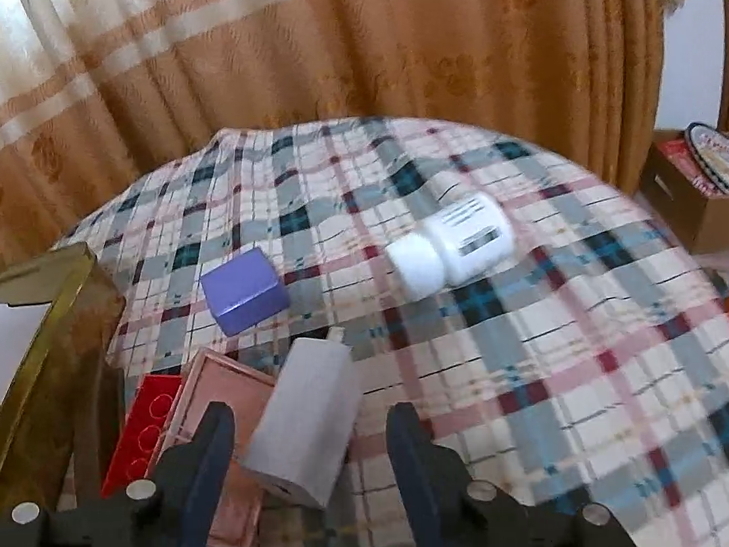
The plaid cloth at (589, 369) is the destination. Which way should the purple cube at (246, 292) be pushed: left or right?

Right.

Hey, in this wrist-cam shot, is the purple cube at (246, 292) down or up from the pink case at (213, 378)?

Up.

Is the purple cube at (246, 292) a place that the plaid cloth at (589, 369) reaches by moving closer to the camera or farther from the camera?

Farther.

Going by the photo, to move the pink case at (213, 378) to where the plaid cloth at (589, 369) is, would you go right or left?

Right.

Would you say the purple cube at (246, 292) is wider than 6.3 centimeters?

Nope.

